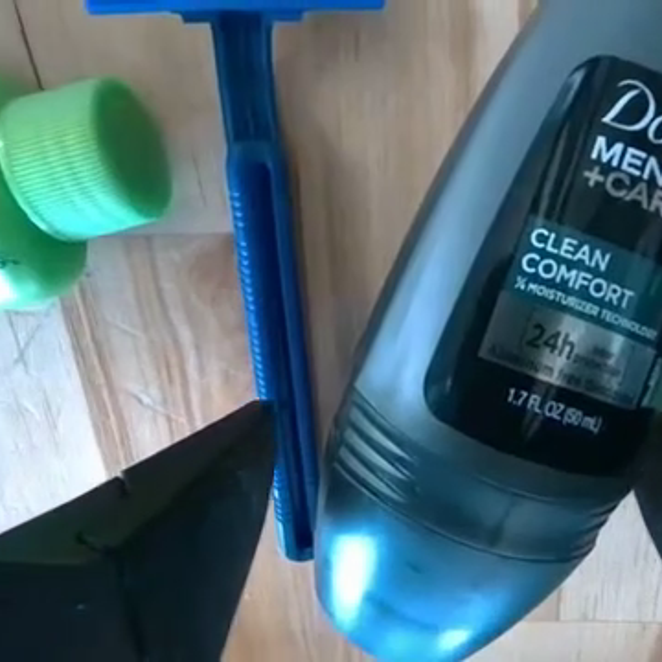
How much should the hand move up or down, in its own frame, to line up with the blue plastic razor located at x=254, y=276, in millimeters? 28 mm up
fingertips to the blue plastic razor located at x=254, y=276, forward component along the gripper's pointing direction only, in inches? approximately 0.5 in
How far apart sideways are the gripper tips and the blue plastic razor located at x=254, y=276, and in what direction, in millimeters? 36 mm to the left
